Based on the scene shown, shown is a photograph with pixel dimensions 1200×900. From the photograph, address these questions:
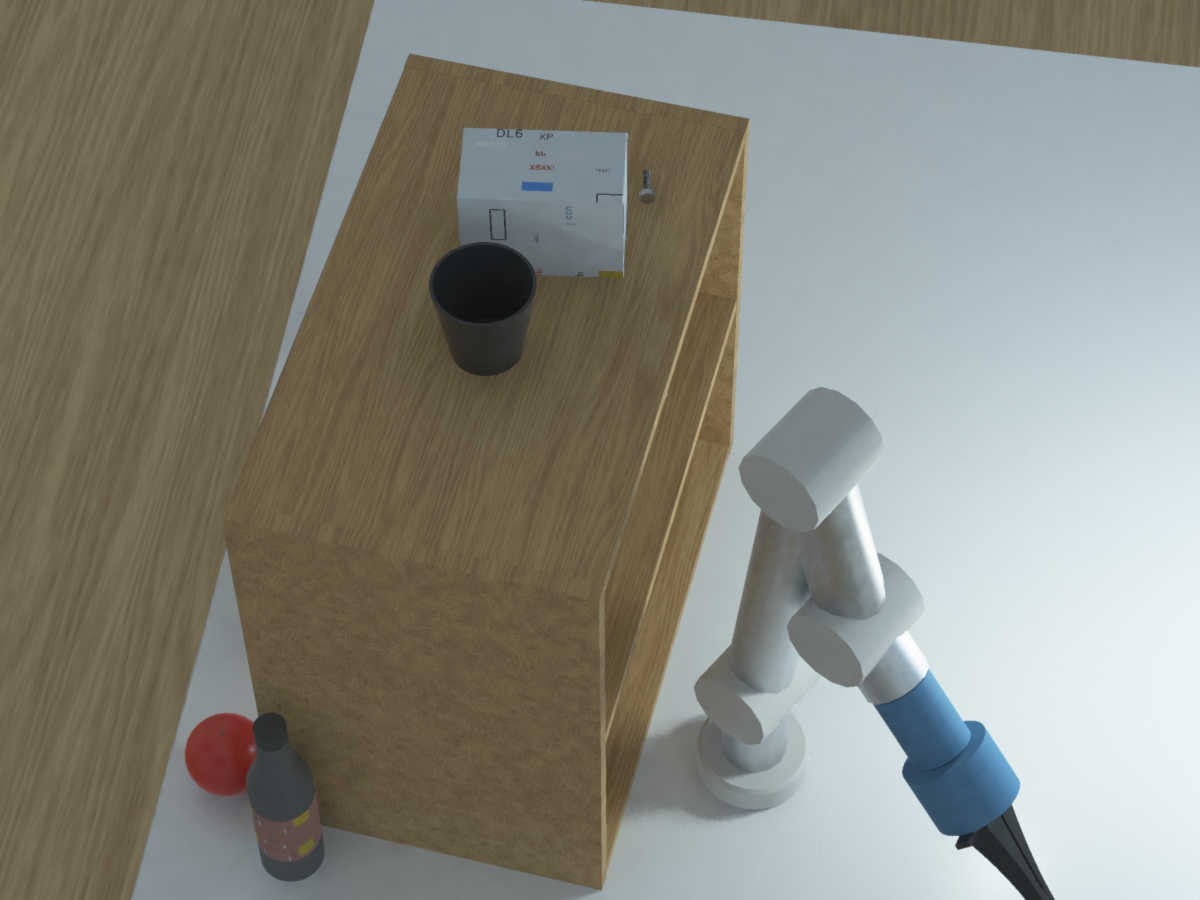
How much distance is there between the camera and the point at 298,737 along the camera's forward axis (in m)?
2.754

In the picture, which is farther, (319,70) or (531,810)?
(319,70)

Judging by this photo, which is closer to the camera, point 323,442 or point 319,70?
point 323,442

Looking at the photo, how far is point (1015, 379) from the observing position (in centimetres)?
318.3

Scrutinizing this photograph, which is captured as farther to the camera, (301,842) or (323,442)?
(301,842)

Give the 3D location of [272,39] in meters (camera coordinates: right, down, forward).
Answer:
(-0.491, -0.616, 4.603)

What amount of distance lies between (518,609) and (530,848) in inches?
15.97

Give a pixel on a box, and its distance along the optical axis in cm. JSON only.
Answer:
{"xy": [547, 197], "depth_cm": 255.3}

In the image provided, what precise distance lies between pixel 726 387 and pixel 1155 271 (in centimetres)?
53.4

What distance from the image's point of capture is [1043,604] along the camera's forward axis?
3.021 metres

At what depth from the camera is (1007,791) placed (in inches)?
103.99

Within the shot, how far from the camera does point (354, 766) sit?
2.771 meters

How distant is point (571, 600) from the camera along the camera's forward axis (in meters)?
2.449

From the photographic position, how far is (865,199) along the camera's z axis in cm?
332.5

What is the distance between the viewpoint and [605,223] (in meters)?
2.572

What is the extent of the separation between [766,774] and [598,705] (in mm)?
351

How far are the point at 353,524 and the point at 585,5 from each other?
3.852 ft

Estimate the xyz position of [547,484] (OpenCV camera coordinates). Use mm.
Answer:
(-43, 28, 2506)

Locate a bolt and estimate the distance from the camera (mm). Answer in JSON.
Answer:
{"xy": [647, 192], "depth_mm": 2668}
